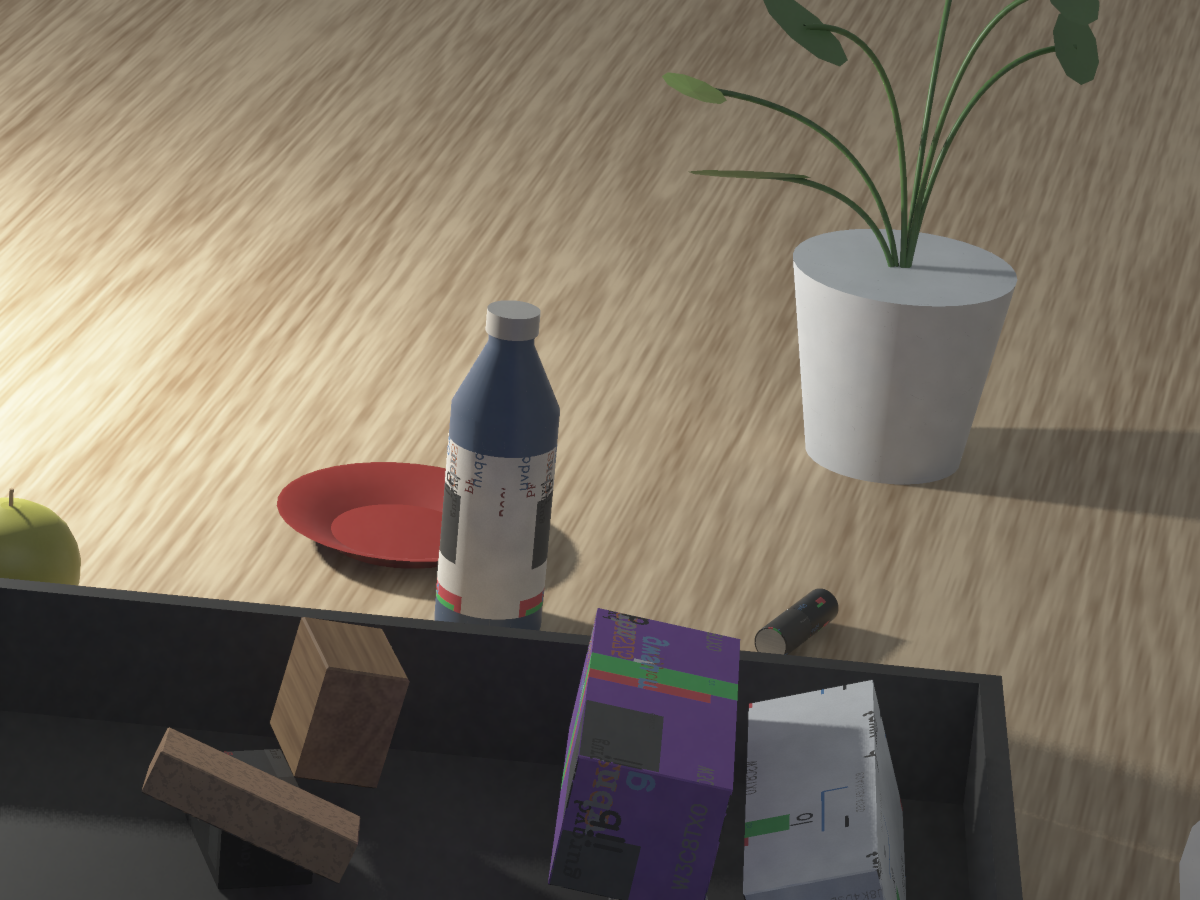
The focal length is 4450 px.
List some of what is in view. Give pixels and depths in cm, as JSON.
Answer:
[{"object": "battery", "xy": [797, 623], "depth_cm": 254.8}, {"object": "plate", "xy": [371, 511], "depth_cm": 268.4}]

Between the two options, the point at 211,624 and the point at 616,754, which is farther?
the point at 211,624

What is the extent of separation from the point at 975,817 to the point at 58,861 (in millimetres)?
471

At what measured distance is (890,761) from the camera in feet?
7.578

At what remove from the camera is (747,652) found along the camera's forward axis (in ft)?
7.767

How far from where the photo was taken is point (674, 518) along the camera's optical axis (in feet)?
8.942

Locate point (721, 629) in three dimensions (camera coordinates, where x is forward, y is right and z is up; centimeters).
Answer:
(257.7, 7.0, -10.4)

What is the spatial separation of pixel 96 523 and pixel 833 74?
3.784 feet

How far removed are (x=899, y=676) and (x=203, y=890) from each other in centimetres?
39.5

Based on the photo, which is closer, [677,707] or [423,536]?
[677,707]

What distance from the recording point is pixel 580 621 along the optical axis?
8.432ft

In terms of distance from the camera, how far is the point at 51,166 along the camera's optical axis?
324.0 cm

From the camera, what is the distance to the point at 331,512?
2.672 meters

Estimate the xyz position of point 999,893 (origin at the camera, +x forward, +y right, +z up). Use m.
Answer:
(2.133, 0.192, -0.213)

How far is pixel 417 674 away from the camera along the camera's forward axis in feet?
7.773

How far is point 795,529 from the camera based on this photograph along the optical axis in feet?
8.943

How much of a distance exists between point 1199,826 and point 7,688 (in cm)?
66.0

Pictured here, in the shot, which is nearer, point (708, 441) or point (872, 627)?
point (872, 627)
